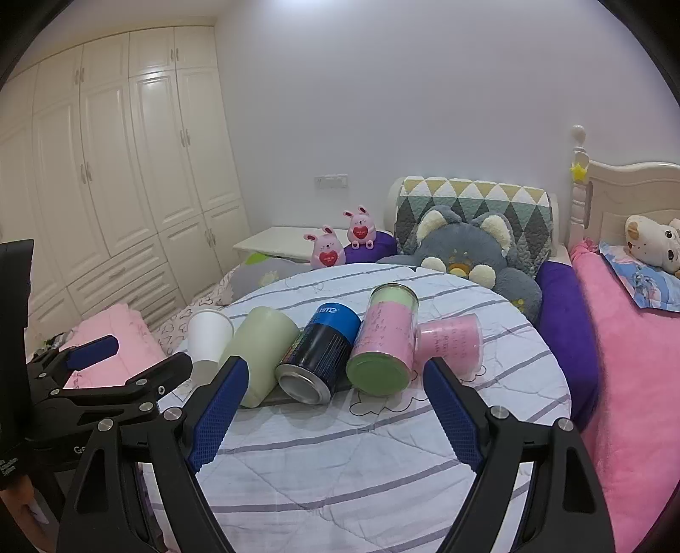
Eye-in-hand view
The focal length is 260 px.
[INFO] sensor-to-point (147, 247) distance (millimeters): 1452
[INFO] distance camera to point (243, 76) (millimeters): 1330
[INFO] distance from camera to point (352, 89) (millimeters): 1043
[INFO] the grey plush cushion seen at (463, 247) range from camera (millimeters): 806
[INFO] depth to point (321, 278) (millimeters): 512
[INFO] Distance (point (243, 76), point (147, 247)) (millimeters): 1406
